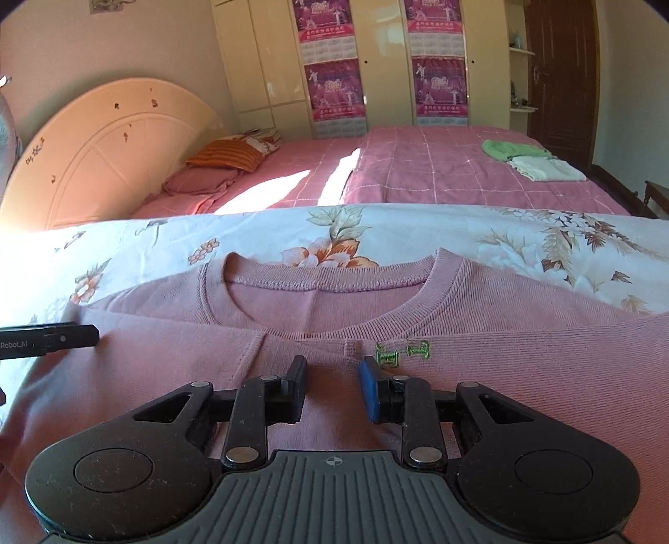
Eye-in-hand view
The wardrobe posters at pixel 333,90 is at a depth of 1.901 meters.
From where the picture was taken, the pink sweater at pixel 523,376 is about 0.142 meters away.
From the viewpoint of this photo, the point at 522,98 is 1.927 meters away.
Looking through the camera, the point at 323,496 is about 0.048 meters away.
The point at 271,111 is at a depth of 2.052 meters.
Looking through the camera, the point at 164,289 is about 0.248 meters away.
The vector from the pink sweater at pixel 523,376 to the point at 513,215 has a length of 0.182 meters.
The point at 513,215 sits 0.260 meters from the camera.
